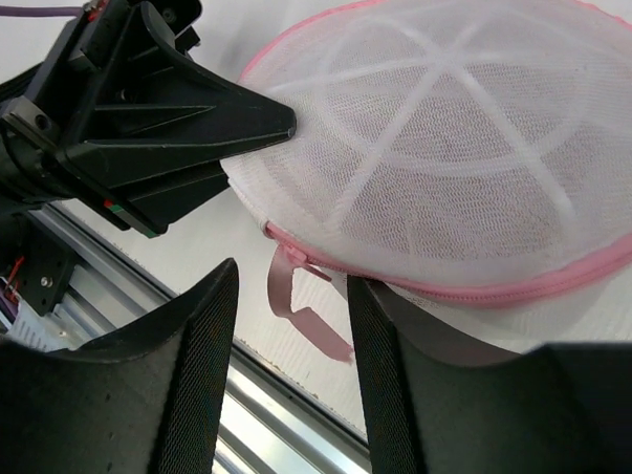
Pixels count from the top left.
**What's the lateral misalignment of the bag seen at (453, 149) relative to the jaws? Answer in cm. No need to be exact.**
Right by 5 centimetres.

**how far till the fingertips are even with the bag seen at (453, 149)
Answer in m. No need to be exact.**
Around 0.02 metres.

